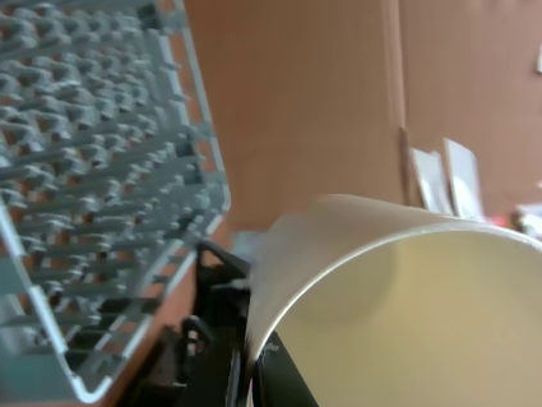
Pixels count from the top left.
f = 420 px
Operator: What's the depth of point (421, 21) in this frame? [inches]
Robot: About 33.2 in
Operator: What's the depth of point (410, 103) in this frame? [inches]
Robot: About 35.2 in
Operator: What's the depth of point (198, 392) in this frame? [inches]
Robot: About 2.5 in
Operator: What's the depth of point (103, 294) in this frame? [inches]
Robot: About 20.0 in
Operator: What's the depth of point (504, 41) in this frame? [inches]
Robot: About 32.9 in
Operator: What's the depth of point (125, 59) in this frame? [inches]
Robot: About 23.6 in
